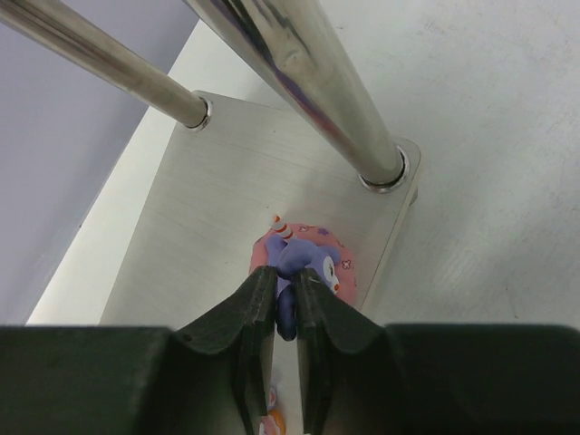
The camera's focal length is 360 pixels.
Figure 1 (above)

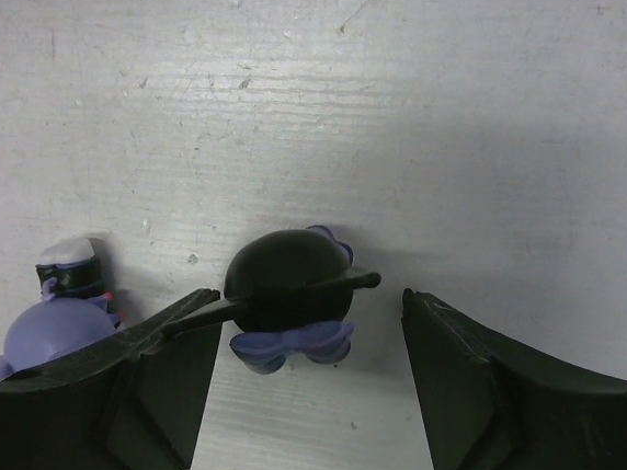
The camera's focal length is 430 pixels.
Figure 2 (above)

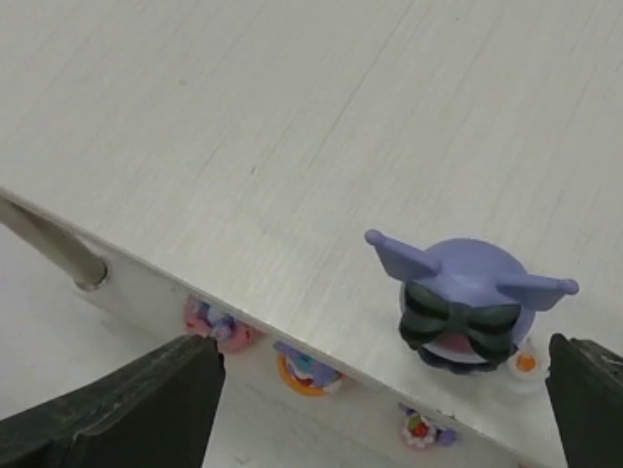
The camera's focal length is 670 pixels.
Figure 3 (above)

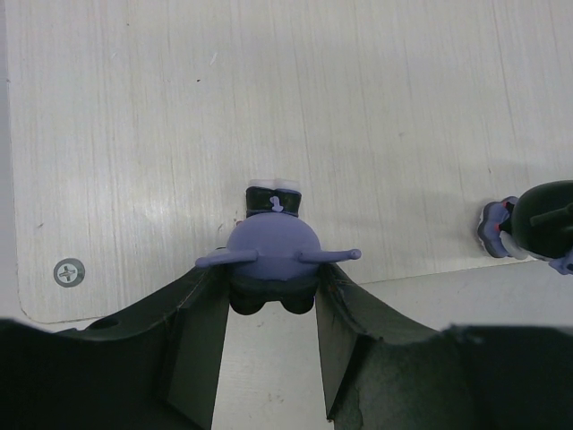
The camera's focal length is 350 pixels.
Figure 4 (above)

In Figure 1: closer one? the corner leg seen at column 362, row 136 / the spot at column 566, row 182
the corner leg seen at column 362, row 136
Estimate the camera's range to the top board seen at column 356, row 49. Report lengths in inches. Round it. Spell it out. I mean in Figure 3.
ten inches
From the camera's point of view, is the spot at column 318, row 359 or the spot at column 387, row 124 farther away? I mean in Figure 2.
the spot at column 387, row 124
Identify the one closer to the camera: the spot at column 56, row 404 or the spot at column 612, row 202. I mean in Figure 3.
the spot at column 56, row 404
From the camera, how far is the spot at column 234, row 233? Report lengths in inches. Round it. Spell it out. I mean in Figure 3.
nine inches
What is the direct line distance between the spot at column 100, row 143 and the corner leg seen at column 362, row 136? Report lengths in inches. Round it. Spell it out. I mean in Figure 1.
fifteen inches
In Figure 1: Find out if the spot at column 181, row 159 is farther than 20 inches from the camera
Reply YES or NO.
NO
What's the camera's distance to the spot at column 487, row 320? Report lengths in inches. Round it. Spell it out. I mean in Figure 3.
six inches
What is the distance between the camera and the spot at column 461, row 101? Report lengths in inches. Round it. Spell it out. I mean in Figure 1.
ten inches
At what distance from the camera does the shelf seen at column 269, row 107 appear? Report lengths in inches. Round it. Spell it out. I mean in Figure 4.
seven inches
